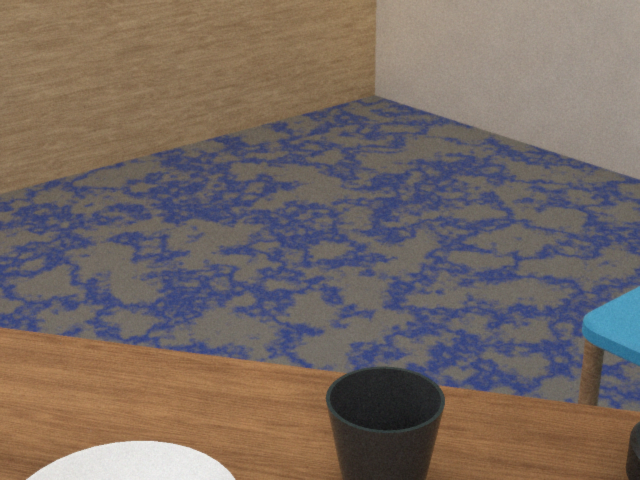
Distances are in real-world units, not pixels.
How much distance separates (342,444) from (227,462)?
0.382 feet

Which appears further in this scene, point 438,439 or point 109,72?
point 109,72

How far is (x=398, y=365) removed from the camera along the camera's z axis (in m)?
2.230

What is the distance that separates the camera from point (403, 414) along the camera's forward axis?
78.7 cm

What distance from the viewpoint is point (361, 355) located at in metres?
2.269

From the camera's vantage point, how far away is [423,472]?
747 millimetres

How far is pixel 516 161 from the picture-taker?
3361mm

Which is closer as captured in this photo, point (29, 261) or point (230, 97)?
point (29, 261)

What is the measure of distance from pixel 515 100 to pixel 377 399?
284.7 cm

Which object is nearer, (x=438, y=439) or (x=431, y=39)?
(x=438, y=439)

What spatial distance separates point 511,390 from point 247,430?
1379 millimetres

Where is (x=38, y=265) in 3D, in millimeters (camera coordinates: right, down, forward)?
(-731, 66, 2690)

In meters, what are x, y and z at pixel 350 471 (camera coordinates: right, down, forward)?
(0.022, 0.166, 0.743)

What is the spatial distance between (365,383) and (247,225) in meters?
2.148

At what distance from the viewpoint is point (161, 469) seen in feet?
2.508

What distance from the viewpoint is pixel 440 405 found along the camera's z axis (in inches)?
29.00

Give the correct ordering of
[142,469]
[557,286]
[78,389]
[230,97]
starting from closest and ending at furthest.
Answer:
[142,469], [78,389], [557,286], [230,97]

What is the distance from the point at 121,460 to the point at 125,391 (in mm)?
137

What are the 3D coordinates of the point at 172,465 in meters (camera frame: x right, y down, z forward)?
(-0.109, 0.166, 0.763)

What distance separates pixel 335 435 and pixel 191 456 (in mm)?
108

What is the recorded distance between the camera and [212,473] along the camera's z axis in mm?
746

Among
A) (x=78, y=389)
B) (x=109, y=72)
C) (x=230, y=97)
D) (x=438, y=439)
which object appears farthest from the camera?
(x=230, y=97)

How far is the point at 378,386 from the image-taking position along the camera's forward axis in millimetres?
786
